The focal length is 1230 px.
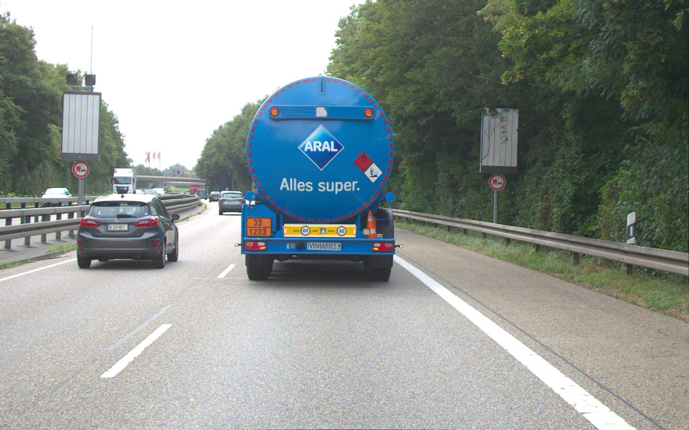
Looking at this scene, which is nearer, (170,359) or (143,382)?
(143,382)

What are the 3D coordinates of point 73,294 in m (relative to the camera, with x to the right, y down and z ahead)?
(-3.98, 1.23, 18.22)

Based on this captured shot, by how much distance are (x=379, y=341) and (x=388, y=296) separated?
554 cm

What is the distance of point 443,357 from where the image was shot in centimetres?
1157

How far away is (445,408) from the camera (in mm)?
8745

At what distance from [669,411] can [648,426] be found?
0.66 metres

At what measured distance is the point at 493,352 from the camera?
11.9m

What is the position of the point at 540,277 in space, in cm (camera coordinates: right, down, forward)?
(368, 123, 2278)

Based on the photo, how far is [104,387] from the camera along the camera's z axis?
956cm

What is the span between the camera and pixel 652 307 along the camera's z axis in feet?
55.4

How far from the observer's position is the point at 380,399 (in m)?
9.17

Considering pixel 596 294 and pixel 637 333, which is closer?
pixel 637 333

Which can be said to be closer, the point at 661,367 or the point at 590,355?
the point at 661,367

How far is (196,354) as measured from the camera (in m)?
11.6

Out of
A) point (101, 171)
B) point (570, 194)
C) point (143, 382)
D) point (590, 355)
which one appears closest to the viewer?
point (143, 382)

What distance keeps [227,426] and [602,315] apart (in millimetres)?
8672

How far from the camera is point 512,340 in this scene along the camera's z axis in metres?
13.0

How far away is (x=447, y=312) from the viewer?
52.0 ft

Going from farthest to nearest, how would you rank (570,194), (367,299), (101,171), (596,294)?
(101,171)
(570,194)
(596,294)
(367,299)

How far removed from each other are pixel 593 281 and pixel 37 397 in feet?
44.3

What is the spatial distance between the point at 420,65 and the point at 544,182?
9046 millimetres

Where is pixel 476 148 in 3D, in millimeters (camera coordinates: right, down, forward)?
(6022, -2762, 55047)

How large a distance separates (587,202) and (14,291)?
70.5ft
